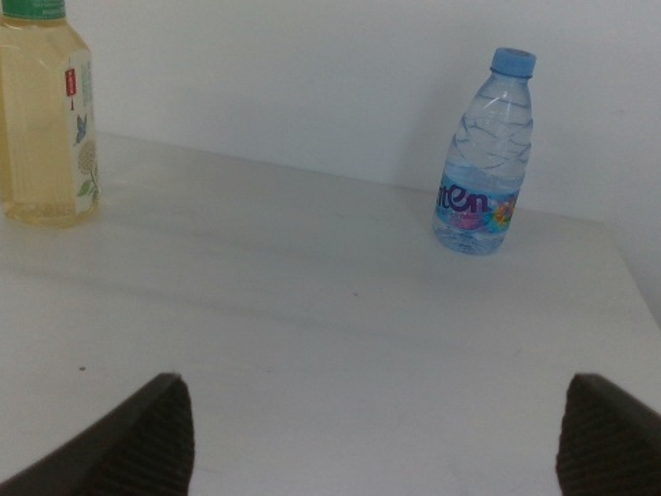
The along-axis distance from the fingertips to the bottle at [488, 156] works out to 39.3 cm.
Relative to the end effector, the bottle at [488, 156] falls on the right.
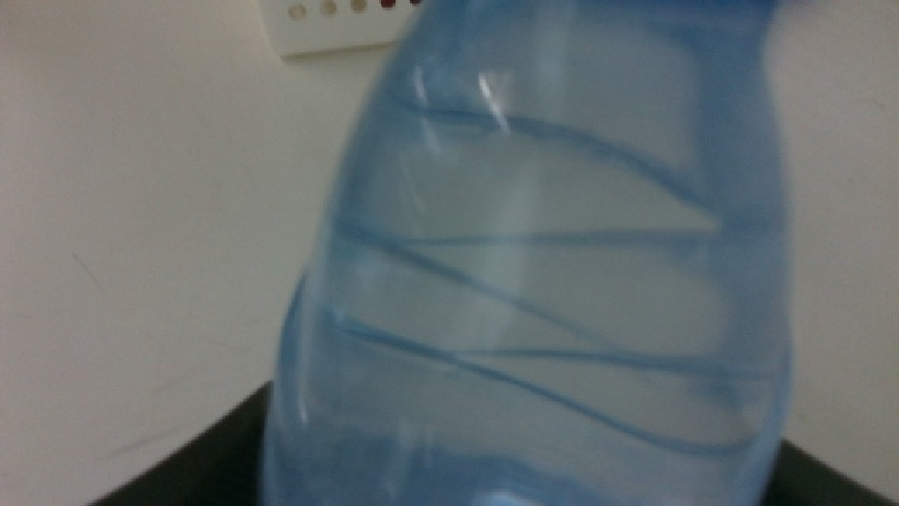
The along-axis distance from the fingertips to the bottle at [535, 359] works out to 9.1 cm.
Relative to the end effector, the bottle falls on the right.
